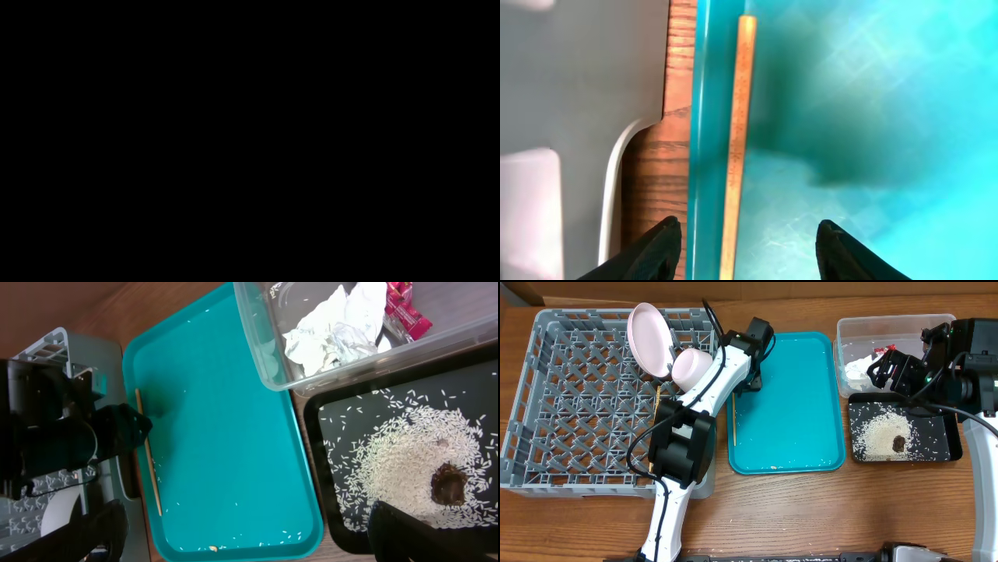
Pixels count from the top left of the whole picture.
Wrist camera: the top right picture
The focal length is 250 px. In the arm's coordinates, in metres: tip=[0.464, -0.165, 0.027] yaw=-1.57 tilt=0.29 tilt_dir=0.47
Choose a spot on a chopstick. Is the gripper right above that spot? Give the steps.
Chopstick: pixel (742, 117)
Where the gripper would land: (754, 203)
Error right in the image ~ -0.006 m
Error up in the image ~ 0.040 m
Image right, in the arm's axes = (cos(yaw), sin(yaw)) = (cos(-1.57), sin(-1.57)) = (0.001, -1.000)
Image up, in the arm's axes = (-sin(yaw), cos(yaw)) = (1.000, 0.001)
Move = error right * image right + error up * image up = -0.006 * (0.001, -1.000) + 0.040 * (1.000, 0.001) = (0.040, 0.006) m
New position = tip + move = (0.464, -0.165) + (0.040, 0.006) = (0.504, -0.159) m
Length of the move = sqrt(0.040**2 + 0.006**2) = 0.040 m
Lined up (within 0.02 m)? 0.040 >= 0.02, so no
